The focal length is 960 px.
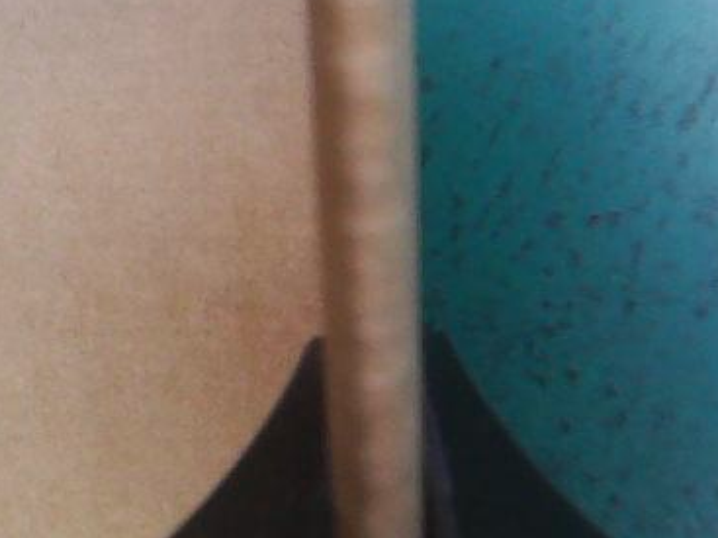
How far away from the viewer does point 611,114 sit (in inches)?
9.21

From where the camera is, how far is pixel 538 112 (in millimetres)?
241

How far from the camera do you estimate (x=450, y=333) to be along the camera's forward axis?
0.249 metres

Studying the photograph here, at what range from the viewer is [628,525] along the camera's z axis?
23.4 centimetres

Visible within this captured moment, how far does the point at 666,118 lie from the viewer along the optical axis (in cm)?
22.9

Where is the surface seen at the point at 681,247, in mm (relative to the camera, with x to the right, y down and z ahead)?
(76, -5, 228)

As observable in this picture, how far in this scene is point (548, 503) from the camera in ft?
0.279

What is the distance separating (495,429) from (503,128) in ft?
0.514

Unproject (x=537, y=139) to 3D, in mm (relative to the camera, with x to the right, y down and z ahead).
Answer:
(45, -32, 241)

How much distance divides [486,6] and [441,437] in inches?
6.87

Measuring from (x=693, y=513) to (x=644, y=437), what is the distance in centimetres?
1.9

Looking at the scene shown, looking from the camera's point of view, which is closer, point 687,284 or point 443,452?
point 443,452

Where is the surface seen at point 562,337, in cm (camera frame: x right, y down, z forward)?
(4.9, 1.6, 23.8)

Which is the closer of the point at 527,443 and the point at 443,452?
the point at 443,452

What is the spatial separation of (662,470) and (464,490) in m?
0.158

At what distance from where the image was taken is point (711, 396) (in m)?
0.226

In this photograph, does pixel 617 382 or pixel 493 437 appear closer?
pixel 493 437

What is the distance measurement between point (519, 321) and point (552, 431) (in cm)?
2.7

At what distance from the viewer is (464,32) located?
0.248 metres

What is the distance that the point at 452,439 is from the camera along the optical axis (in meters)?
0.095
